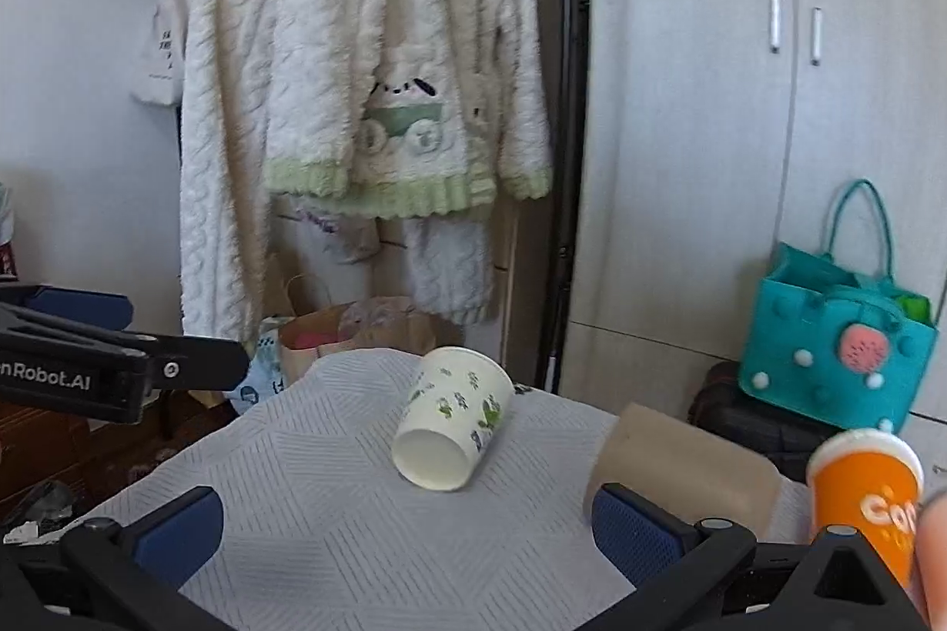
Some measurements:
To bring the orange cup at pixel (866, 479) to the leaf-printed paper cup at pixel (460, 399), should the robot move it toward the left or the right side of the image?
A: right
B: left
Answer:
B
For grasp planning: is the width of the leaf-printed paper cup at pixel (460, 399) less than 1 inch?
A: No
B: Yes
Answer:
A
